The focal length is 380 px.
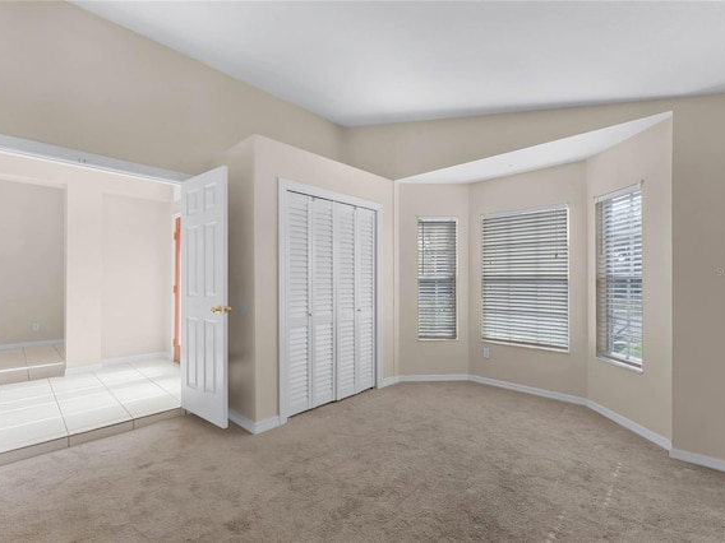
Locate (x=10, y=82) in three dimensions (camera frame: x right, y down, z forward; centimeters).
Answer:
(-237, -127, 246)

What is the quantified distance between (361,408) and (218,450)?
4.50 feet

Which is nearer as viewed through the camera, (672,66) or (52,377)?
(672,66)

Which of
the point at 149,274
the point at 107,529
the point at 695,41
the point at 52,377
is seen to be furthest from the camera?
the point at 149,274

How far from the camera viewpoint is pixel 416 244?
4596 mm

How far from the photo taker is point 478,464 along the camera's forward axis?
2.57 metres

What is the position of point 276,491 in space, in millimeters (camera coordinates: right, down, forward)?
(-515, 1310, 2222)

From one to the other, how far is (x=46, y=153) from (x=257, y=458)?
8.64ft

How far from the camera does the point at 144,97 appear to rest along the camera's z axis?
121 inches

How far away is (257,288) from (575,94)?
10.0ft

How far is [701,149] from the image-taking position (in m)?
2.71

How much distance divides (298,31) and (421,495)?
3238 millimetres

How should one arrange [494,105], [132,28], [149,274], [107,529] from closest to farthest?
1. [107,529]
2. [132,28]
3. [494,105]
4. [149,274]

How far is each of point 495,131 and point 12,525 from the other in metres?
4.50

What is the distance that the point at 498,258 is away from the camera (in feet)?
14.5

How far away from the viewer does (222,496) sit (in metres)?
2.16

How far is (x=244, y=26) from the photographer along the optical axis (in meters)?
2.75

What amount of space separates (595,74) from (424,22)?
4.42ft

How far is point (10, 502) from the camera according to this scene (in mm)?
2059

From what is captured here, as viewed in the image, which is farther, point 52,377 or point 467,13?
point 52,377

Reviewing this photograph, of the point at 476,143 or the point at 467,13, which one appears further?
the point at 476,143

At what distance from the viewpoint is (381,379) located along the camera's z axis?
4.25 m

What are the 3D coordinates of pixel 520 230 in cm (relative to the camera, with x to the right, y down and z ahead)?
(177, -47, 427)
